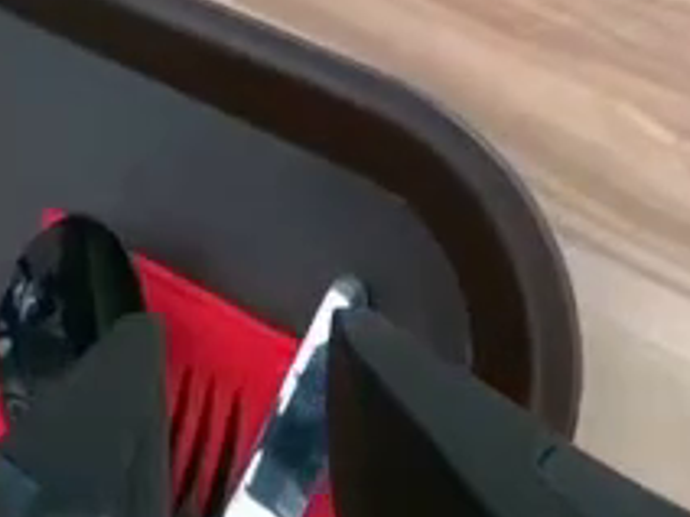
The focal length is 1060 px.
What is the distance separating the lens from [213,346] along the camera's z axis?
0.811 feet

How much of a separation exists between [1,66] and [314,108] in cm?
9.1

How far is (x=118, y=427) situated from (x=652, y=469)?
0.606ft

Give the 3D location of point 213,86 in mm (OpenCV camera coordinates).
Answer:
(-32, -41, 250)

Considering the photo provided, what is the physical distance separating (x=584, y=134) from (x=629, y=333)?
0.144 feet

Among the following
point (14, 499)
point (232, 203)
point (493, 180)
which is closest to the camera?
point (14, 499)

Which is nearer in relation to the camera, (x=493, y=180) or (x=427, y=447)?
(x=427, y=447)

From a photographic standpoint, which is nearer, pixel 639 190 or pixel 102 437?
pixel 102 437

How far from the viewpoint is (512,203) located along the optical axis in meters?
0.23

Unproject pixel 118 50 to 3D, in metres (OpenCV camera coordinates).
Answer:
(-0.057, -0.052, 0.258)

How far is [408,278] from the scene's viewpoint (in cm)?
24.7

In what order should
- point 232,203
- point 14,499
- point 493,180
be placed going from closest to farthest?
point 14,499 < point 493,180 < point 232,203

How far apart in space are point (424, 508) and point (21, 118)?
217mm

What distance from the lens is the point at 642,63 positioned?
244 mm

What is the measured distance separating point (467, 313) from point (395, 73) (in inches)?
2.31

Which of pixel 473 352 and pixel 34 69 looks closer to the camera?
pixel 473 352

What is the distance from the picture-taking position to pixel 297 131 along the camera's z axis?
24.7 centimetres

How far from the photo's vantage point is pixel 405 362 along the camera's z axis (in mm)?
91

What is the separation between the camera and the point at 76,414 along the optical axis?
7.7cm

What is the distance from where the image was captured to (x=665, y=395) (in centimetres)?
24.1

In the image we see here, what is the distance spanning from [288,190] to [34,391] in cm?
7.9

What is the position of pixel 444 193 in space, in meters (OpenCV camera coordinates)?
(0.020, -0.014, 0.233)

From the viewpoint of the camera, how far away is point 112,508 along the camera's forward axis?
64 mm
